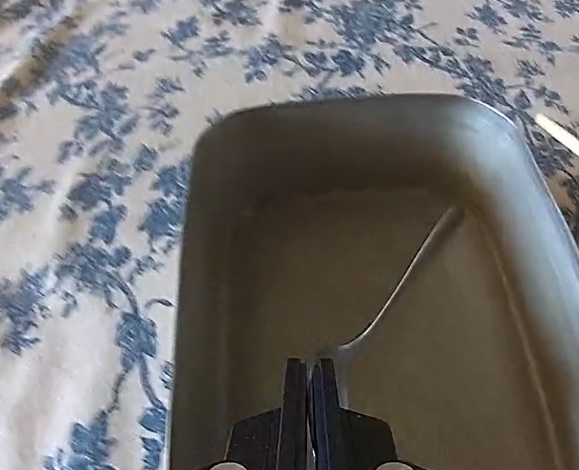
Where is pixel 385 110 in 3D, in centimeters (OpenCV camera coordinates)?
(3.8, -5.0, 19.8)

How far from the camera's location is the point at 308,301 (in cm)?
19.9

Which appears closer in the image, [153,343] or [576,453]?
[576,453]

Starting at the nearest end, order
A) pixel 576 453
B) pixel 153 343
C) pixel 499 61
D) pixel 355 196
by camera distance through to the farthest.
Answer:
pixel 576 453
pixel 153 343
pixel 355 196
pixel 499 61

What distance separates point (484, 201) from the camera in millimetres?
211

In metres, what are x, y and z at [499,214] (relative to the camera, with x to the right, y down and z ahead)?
(0.087, -0.009, 0.200)

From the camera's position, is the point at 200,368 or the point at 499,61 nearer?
the point at 200,368

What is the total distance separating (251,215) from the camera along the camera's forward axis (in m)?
0.225

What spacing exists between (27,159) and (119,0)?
222 millimetres

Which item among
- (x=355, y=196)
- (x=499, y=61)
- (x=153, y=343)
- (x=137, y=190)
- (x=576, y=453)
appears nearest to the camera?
(x=576, y=453)

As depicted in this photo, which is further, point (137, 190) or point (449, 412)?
point (137, 190)

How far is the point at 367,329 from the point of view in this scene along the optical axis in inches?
7.42

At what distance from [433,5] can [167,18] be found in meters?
0.212

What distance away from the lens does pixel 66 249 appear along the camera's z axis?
229mm

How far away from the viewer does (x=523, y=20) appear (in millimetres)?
347

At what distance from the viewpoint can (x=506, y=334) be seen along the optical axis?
18.2 centimetres

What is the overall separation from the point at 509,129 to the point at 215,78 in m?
0.193

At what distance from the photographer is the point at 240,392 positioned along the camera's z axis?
0.177m

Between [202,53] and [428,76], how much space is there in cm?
15.2

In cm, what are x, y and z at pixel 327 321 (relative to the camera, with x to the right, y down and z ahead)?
(1.4, 3.3, 19.2)

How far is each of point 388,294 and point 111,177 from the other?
156mm

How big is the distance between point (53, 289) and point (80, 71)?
19.9cm

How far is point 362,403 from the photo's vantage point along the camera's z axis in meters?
0.171
